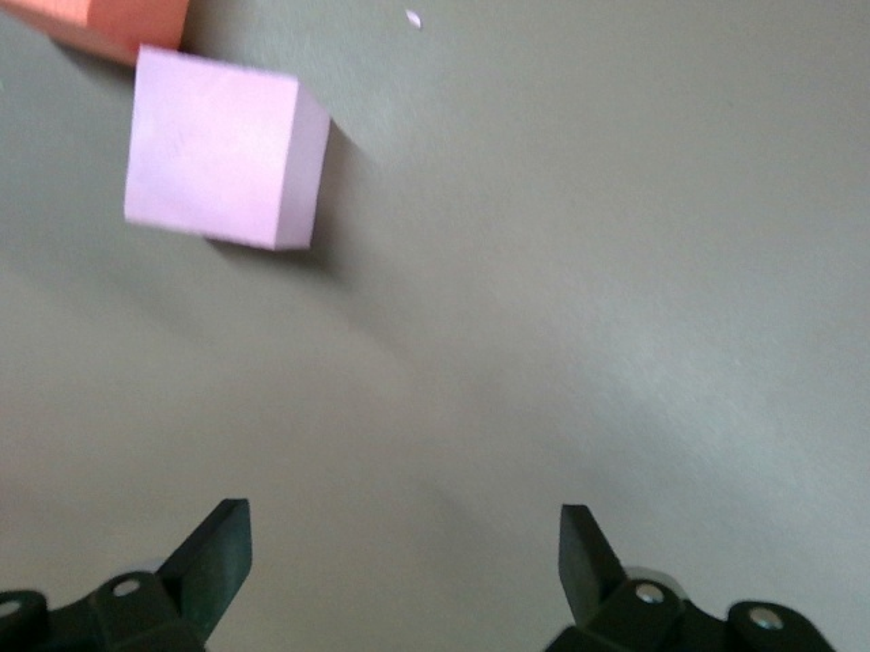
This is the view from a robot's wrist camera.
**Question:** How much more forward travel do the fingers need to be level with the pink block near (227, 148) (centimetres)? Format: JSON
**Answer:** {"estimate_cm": 4.6}

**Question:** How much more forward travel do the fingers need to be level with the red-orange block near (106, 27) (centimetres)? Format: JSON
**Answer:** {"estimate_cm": 4.8}

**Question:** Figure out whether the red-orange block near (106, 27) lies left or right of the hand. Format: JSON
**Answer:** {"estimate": "left"}

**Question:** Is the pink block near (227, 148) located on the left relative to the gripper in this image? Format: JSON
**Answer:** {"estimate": true}

